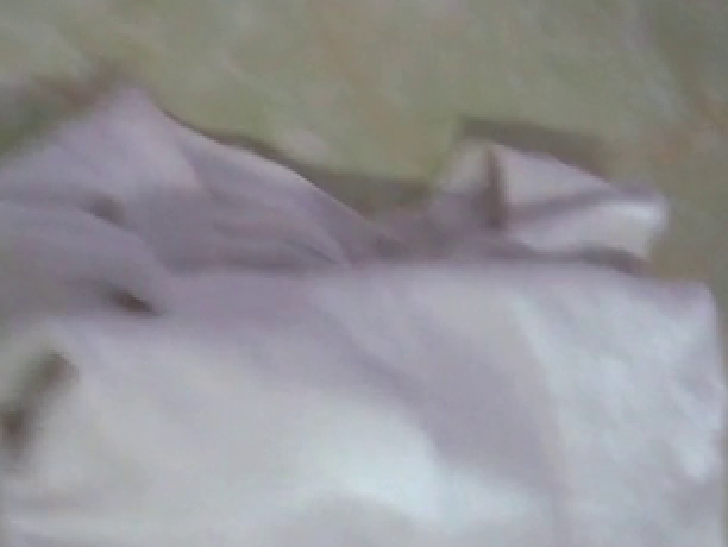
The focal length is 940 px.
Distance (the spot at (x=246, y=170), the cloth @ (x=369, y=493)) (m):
0.093
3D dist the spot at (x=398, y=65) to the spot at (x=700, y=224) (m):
0.183
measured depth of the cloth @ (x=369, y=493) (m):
0.232
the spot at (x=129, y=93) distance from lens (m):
0.237
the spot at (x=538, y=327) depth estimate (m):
0.286
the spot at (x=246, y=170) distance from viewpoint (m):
0.256
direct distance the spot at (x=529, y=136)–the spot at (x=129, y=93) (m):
0.158
